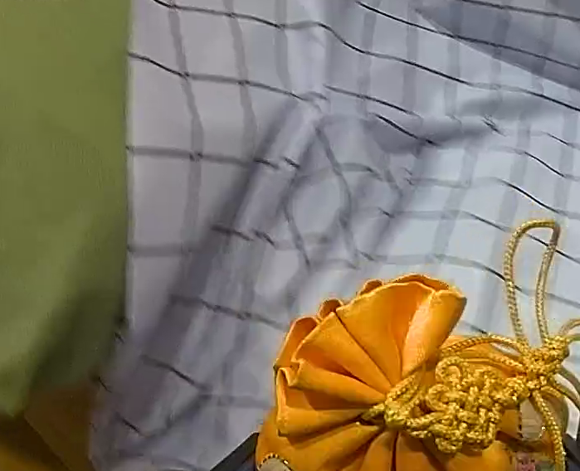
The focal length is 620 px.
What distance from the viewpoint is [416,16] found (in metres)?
0.442

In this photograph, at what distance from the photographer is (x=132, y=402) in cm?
32.4

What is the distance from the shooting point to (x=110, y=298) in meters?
0.235

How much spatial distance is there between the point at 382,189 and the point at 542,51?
0.177 meters

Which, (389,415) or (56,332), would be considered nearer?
(389,415)

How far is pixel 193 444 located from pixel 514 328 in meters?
0.175

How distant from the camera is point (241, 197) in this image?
0.307m

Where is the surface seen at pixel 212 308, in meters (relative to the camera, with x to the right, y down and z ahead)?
(-0.040, 0.036, 0.312)

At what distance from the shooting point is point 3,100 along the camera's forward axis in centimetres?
22.0

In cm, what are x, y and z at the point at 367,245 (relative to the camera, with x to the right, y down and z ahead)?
(4.4, 0.5, 35.0)

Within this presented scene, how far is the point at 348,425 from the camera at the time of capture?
0.345 feet

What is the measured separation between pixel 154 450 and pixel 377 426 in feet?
0.785

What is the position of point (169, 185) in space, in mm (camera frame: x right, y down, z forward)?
(-51, -21, 257)

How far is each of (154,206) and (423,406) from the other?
171 mm

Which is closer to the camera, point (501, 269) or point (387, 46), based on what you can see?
point (501, 269)

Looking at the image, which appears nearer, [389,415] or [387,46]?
[389,415]

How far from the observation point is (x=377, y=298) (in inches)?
4.57

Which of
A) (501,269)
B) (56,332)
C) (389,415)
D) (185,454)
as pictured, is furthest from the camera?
(501,269)

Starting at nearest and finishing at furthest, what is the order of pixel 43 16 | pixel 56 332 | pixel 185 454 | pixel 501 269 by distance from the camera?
pixel 56 332, pixel 43 16, pixel 185 454, pixel 501 269

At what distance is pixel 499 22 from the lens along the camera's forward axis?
1.379 ft

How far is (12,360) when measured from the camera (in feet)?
0.660

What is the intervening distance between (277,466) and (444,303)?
4.4cm

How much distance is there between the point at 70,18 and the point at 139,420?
0.207 m
